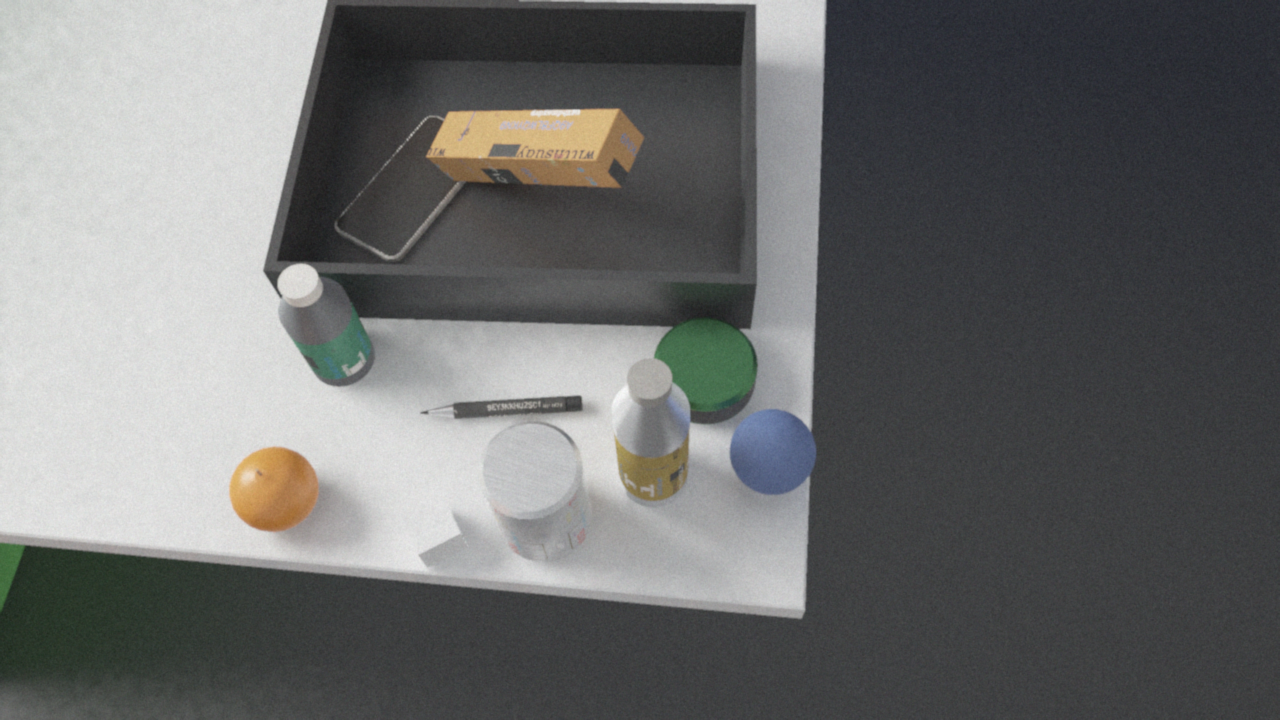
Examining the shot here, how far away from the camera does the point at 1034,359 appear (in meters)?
1.789

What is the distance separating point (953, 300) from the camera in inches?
72.58

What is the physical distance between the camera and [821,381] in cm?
178.1

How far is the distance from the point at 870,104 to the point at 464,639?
3.945 feet

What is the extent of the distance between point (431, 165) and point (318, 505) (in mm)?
332

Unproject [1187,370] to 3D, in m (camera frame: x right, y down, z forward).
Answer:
(0.888, 0.017, 1.773)

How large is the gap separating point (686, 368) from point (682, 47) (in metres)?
0.348

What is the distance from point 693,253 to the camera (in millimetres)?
969

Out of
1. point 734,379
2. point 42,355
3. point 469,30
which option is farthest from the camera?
point 469,30

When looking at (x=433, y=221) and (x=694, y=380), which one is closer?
(x=694, y=380)

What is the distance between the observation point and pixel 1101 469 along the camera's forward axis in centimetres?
170.0

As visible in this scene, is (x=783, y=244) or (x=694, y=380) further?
(x=783, y=244)

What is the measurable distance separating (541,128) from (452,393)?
0.763 feet

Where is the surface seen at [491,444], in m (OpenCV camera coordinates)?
(-0.105, 0.060, 0.775)

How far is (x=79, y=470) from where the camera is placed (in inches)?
35.17

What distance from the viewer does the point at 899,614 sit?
1.606m

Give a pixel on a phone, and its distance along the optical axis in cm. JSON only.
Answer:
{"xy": [400, 198], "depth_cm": 99.4}

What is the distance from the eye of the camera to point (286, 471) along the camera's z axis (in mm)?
827
